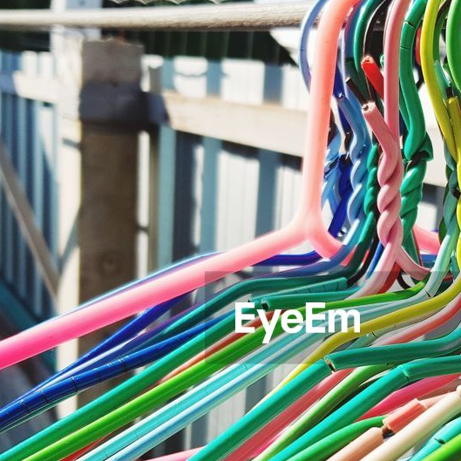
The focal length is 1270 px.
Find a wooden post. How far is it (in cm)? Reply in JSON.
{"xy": [97, 171], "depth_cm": 207.1}
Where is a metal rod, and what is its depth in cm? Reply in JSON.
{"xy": [125, 17], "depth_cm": 144.1}
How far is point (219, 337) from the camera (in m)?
0.924
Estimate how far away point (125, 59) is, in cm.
205.8
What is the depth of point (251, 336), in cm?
91.7
